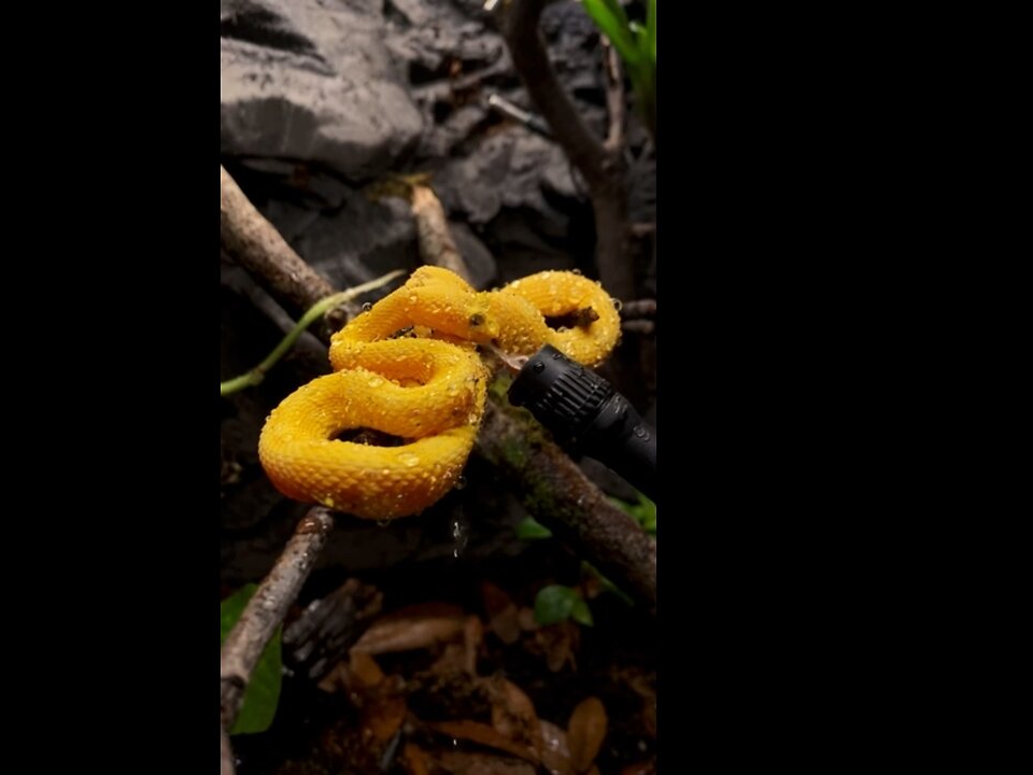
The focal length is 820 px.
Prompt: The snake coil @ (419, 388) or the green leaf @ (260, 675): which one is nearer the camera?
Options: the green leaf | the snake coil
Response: the snake coil

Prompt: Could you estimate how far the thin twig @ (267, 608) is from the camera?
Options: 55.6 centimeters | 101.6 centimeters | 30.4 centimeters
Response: 30.4 centimeters

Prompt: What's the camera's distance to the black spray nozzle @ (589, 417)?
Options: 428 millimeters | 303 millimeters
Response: 303 millimeters

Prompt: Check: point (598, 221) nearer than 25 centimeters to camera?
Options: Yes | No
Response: No

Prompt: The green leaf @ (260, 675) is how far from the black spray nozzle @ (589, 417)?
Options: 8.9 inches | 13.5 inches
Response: 8.9 inches

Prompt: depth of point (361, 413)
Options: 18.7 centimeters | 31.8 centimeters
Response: 31.8 centimeters

